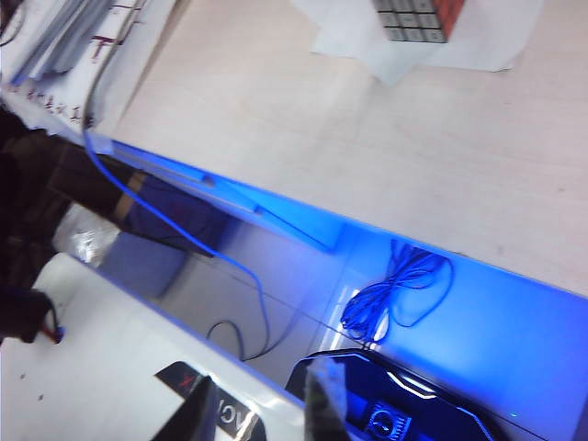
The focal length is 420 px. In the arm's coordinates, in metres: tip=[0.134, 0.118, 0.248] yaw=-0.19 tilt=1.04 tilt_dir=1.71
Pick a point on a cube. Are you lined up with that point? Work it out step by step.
Cube: pixel (409, 20)
Where the gripper would land if lowered straight down: (524, 403)
Error right in the image ≈ 0.005 m (measured parallel to the ground, though from here the point appears left of the landing spot)
Error up in the image ≈ 0.300 m
Image right, in the arm's axes = (cos(yaw), sin(yaw)) = (cos(-0.19), sin(-0.19)) = (0.982, -0.189)
Image up, in the arm's axes = (-sin(yaw), cos(yaw)) = (0.189, 0.982)
Move = error right × image right + error up × image up = 0.005 × (0.982, -0.189) + 0.300 × (0.189, 0.982) = (0.062, 0.294) m
Target = tip + move = (0.134, 0.118) + (0.062, 0.294) = (0.196, 0.412) m
Length of the move = √(0.062² + 0.294²) = 0.300 m
Lined up (within 0.02 m)? 0.300 ≥ 0.02, so no
